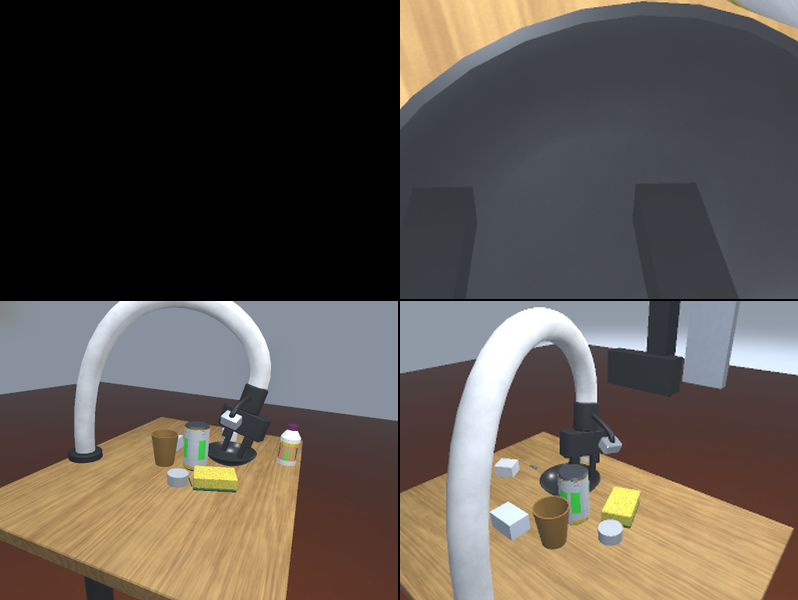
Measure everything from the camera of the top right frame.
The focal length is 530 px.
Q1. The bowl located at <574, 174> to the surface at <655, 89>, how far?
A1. 0.035 m.

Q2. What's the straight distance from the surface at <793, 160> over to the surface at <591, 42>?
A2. 0.076 m.

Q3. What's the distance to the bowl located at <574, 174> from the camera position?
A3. 0.162 m.

